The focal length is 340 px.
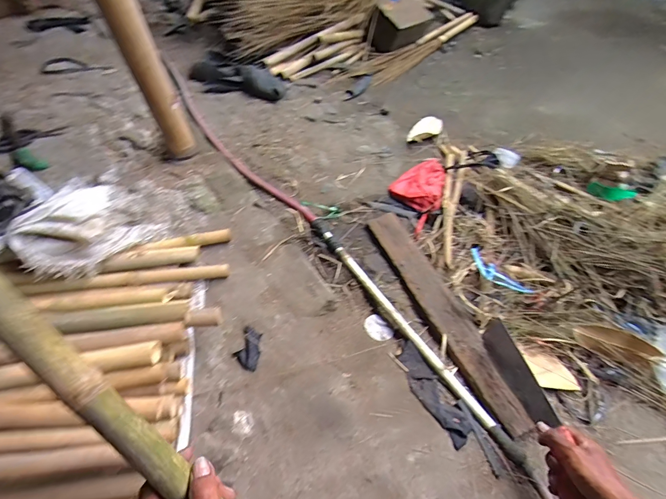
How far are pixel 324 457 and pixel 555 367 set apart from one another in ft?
1.743

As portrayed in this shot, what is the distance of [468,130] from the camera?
1.357 meters

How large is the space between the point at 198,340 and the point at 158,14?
174.8cm

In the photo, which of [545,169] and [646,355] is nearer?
[646,355]

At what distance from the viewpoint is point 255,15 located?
53.05 inches

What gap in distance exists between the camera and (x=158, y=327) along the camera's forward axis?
571 mm

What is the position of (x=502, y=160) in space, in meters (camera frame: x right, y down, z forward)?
(0.565, -0.299, 1.132)

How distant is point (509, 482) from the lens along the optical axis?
1.926 ft

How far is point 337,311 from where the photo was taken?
30.77 inches

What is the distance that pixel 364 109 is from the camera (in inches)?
52.95

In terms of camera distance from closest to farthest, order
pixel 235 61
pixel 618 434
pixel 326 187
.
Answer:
pixel 618 434 < pixel 326 187 < pixel 235 61

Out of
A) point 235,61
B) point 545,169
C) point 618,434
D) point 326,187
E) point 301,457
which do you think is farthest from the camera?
point 235,61

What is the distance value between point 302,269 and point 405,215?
383mm

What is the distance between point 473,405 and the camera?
661 mm

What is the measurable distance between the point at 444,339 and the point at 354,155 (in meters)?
0.700

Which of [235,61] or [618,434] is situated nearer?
[618,434]

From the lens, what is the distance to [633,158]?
1.340 meters

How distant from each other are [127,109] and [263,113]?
1.479 feet

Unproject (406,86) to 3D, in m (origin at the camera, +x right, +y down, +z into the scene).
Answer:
(0.324, -0.720, 1.494)

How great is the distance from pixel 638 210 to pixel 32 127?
72.97 inches

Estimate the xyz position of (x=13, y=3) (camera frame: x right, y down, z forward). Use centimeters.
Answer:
(-134.8, -104.1, 143.1)

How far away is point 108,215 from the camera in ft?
2.310

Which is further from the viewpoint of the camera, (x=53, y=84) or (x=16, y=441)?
(x=53, y=84)
